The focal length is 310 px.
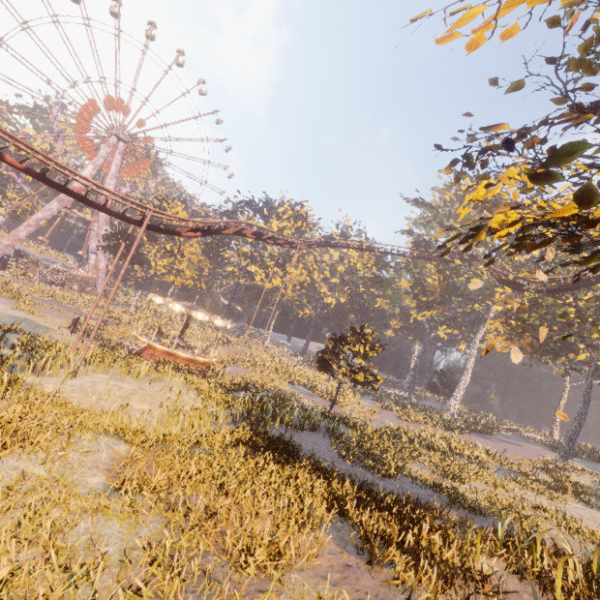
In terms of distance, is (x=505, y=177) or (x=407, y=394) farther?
(x=407, y=394)

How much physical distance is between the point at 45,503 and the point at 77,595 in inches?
95.9

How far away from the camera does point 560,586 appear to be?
552 cm

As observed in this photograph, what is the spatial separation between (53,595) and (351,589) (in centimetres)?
402

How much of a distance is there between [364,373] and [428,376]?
53162 millimetres

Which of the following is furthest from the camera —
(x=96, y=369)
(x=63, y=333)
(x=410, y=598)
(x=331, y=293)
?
(x=331, y=293)

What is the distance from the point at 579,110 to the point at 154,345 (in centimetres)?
2750

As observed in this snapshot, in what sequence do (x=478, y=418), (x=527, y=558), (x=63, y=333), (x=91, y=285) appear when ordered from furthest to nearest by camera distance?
1. (x=91, y=285)
2. (x=478, y=418)
3. (x=63, y=333)
4. (x=527, y=558)

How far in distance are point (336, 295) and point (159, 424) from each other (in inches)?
2531

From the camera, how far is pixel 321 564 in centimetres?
538

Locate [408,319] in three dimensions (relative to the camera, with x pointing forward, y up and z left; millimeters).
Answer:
(68161, -4339, -24010)

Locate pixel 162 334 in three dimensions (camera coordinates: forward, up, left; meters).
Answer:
(31.43, -3.46, 13.93)

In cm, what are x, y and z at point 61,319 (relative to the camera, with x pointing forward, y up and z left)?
(2831, -179, 2171)

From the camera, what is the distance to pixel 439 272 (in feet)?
132

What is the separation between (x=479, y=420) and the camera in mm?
42031

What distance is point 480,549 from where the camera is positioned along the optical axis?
281 inches

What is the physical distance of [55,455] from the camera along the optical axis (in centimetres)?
691

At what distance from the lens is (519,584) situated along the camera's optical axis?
19.7 ft

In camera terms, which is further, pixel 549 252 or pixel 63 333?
pixel 63 333

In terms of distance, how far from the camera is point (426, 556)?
615 cm

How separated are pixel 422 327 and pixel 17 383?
212 feet

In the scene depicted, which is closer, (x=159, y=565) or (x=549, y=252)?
(x=159, y=565)

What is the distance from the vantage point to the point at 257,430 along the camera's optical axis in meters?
12.6
